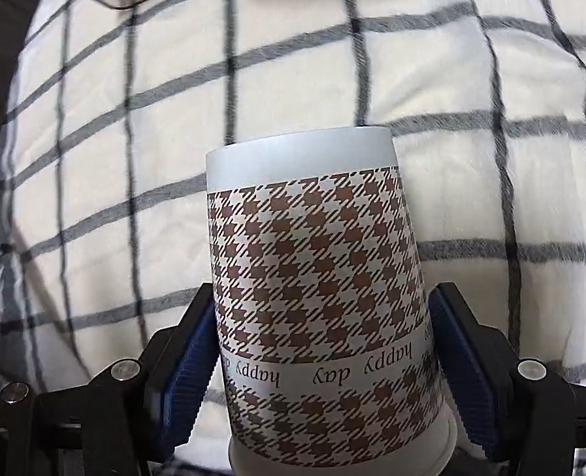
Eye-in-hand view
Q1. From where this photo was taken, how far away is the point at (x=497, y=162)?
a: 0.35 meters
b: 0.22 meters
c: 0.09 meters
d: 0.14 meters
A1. d

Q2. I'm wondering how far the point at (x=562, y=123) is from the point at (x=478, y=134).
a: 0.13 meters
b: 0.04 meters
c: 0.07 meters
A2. b

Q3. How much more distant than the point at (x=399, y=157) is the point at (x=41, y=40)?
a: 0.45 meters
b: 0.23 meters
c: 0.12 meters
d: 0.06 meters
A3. d

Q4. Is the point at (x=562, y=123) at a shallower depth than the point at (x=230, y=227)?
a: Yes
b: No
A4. b

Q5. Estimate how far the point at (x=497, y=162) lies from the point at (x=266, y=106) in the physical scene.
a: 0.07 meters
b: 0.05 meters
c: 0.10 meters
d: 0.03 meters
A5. c

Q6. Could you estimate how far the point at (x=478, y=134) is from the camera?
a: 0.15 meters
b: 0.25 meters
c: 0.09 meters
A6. a

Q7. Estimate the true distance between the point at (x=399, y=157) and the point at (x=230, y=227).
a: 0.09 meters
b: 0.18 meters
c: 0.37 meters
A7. a

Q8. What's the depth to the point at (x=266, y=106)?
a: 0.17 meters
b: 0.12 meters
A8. a

